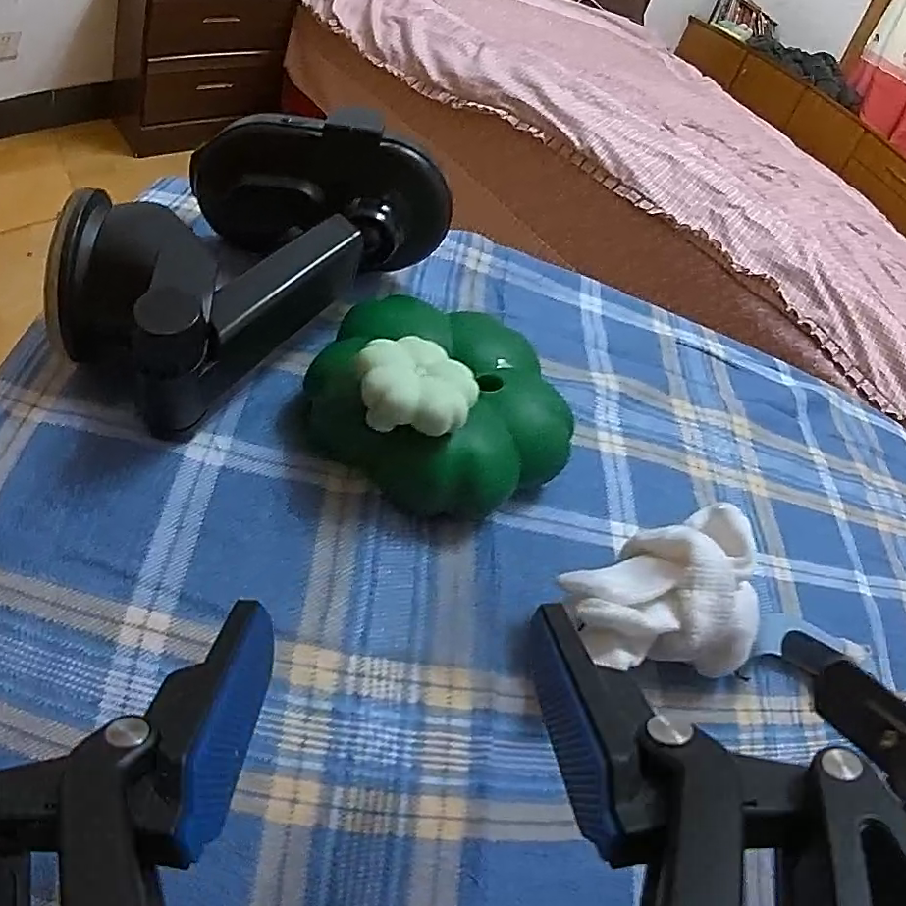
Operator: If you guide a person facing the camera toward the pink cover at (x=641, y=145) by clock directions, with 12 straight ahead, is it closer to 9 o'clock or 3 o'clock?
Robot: 9 o'clock
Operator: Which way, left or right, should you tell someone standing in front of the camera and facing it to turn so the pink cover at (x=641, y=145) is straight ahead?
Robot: left
